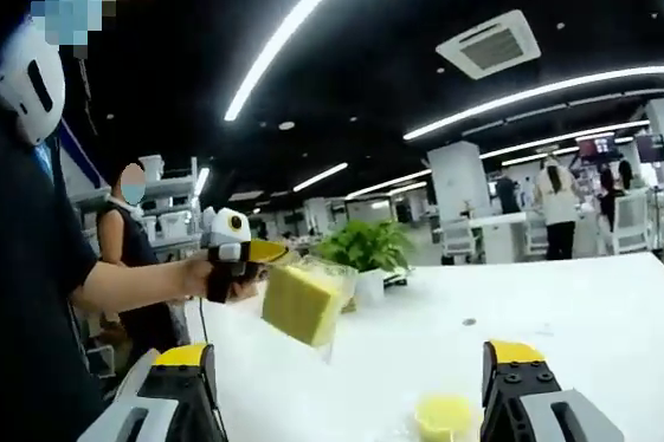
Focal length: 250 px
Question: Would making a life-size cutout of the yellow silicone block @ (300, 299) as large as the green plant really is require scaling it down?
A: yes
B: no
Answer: B

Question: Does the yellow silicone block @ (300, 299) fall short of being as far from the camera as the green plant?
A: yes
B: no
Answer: A

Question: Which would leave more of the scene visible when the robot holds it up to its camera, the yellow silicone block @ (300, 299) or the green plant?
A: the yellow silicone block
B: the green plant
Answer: A

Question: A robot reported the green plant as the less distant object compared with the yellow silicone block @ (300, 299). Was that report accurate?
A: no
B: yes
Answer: A

